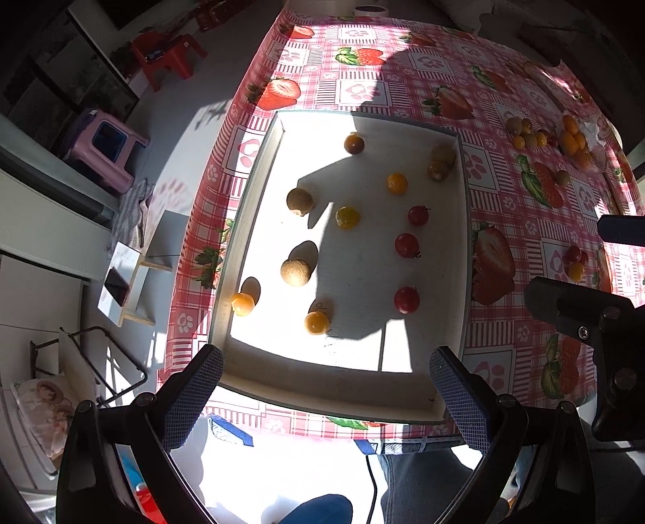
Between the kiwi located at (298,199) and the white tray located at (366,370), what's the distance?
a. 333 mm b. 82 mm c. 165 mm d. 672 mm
c
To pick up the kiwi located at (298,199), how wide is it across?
27 mm.
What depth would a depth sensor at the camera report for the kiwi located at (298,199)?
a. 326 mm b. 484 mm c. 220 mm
c
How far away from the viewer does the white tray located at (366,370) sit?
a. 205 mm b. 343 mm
a
